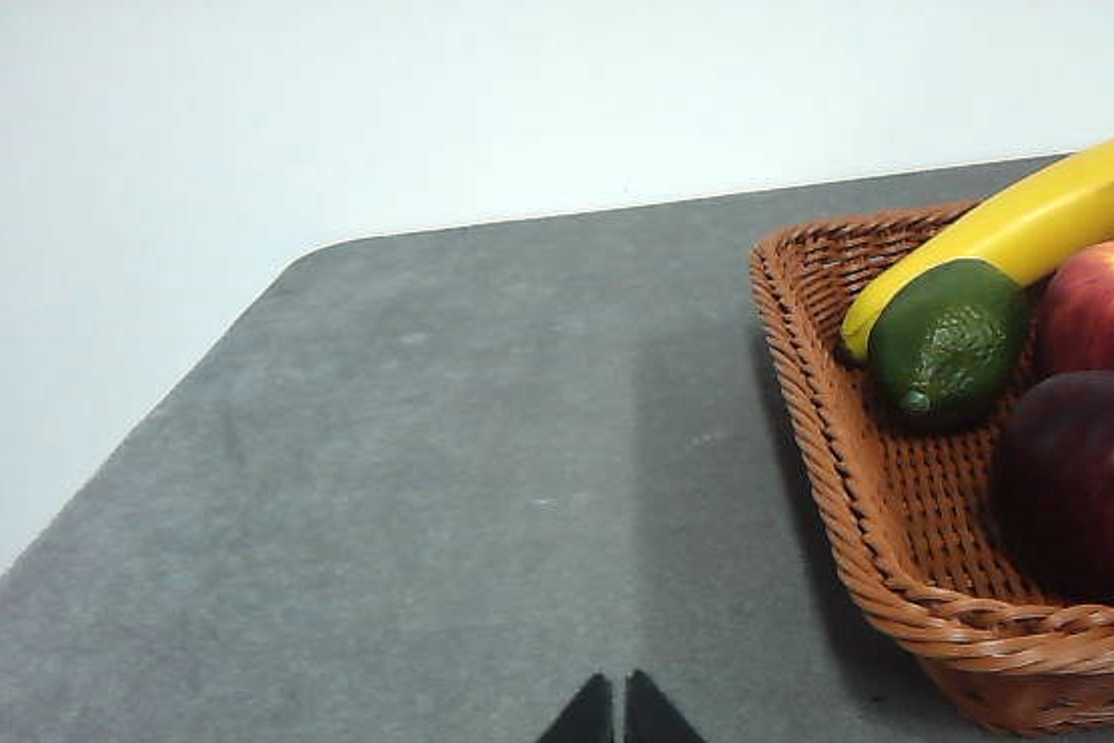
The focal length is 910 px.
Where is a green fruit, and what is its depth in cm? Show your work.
Position in the image: (946, 345)
Edge pixels: (902, 418), (993, 267)
Span in the image = √((993 - 902)² + (418 - 267)²) = 176 px
Actual span ≈ 7.1 cm
Depth = focal length × actual span / span in the image = 910 × 7.1 / 176 = 36.7 cm
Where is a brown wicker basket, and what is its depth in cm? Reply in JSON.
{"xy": [1030, 661], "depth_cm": 20.0}
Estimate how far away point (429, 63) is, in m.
0.655
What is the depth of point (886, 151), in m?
0.687
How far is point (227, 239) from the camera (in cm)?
72.0
